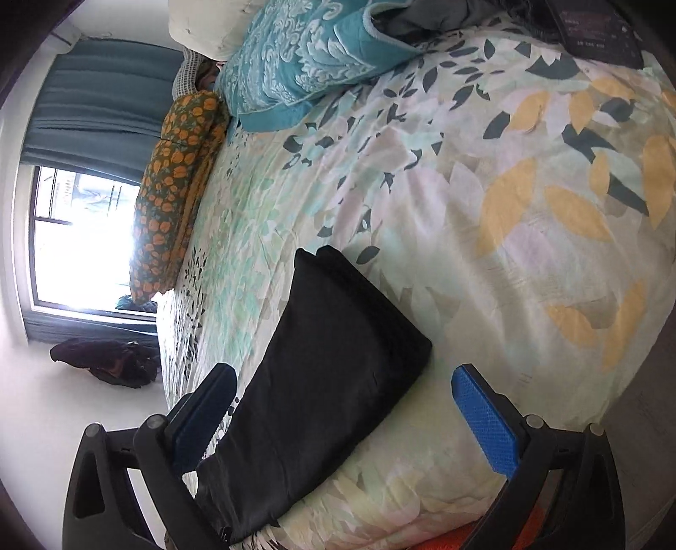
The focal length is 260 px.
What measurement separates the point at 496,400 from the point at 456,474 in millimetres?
73

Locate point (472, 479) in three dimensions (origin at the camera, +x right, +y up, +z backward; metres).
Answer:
(0.071, -0.102, -0.099)

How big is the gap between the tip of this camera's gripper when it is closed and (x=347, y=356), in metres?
0.05

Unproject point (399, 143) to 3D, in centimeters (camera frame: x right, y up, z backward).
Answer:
(4.6, 11.7, -17.9)

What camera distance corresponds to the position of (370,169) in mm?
200

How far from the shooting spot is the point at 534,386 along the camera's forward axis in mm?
89

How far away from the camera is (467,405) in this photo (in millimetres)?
87

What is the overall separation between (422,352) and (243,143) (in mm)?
690

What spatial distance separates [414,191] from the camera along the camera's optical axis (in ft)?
0.53

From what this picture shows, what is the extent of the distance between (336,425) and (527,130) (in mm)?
236

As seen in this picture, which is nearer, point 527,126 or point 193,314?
point 527,126

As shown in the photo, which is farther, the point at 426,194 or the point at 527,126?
the point at 426,194

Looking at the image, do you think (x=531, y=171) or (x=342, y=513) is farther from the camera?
(x=342, y=513)

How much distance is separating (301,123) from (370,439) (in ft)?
1.26

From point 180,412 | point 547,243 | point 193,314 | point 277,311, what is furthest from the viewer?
point 193,314

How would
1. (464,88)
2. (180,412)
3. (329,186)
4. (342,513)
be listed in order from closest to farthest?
(180,412) < (464,88) < (342,513) < (329,186)

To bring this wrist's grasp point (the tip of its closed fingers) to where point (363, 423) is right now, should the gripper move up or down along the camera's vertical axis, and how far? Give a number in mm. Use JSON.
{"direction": "down", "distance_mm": 53}

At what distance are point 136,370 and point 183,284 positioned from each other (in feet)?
6.86

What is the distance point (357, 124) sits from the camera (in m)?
0.23

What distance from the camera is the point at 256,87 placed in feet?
1.14

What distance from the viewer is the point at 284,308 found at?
275 millimetres

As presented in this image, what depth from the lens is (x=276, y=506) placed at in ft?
0.75

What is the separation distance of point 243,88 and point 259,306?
1.860 ft

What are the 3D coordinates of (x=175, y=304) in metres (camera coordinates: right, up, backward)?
(-0.750, -0.063, -1.005)

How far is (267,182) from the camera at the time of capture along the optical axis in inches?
15.01

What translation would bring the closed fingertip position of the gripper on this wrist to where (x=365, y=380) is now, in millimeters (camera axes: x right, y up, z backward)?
(14, -22, -34)

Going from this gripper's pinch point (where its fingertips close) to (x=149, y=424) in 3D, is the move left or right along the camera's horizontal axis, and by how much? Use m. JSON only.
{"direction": "left", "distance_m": 0.061}
